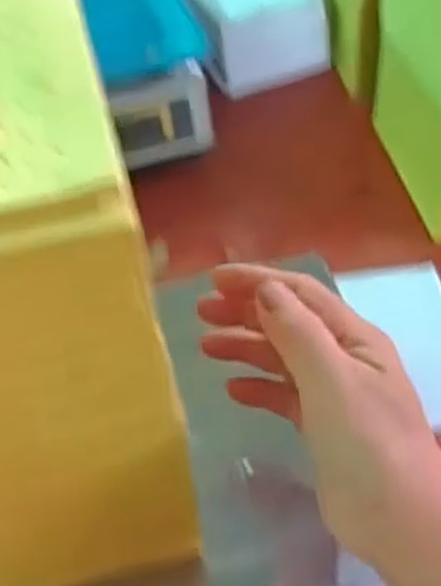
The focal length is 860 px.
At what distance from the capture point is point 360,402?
1.128 feet

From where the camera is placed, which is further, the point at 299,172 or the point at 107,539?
the point at 299,172

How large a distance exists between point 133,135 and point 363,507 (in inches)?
18.25

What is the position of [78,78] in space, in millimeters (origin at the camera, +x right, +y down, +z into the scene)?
(-50, -77, 311)

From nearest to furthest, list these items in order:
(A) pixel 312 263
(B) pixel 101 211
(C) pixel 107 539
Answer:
(B) pixel 101 211 → (C) pixel 107 539 → (A) pixel 312 263

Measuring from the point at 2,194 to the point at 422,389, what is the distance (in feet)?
1.370

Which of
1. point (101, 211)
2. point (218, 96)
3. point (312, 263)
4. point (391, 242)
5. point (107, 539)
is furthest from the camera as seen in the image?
point (218, 96)

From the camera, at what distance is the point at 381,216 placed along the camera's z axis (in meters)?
0.733

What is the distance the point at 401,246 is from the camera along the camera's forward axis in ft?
2.321

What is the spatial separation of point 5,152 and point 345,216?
47.2 cm

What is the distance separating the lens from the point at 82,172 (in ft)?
0.923

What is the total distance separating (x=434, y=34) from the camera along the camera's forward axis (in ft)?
2.096

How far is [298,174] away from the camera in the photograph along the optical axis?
770mm

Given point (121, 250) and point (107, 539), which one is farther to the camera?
point (107, 539)

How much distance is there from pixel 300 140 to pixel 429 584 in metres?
0.534

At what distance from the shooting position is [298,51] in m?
0.841

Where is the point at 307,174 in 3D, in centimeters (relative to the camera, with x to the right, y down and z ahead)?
(7.8, -10.7, 76.9)

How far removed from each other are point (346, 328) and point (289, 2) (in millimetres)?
544

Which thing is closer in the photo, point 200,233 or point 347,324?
point 347,324

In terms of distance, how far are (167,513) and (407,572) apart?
12.6 centimetres

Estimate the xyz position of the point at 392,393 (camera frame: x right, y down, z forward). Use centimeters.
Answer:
(7.0, 4.1, 34.8)

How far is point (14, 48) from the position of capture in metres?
0.332

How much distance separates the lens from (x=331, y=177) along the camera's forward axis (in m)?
0.765
